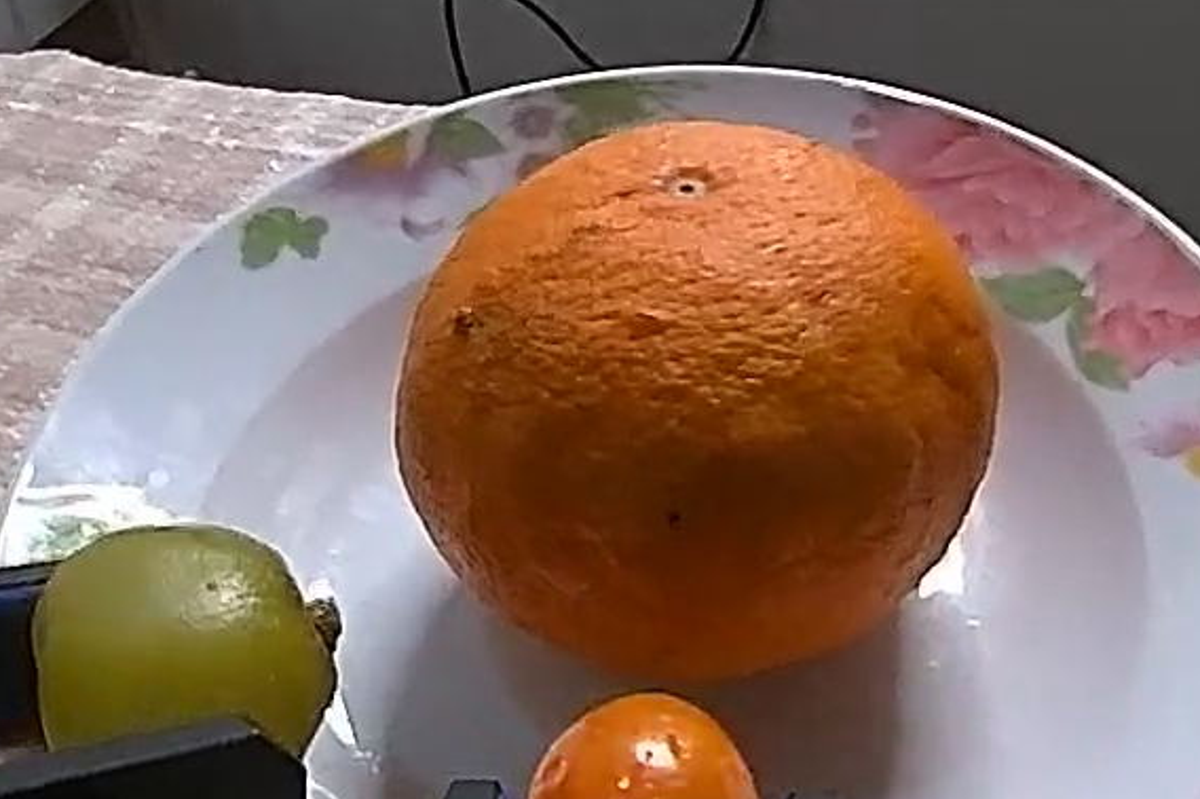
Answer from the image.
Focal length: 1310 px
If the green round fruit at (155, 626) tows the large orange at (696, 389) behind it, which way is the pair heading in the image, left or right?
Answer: left
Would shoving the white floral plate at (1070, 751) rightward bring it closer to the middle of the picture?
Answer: no
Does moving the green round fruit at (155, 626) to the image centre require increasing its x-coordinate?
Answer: yes
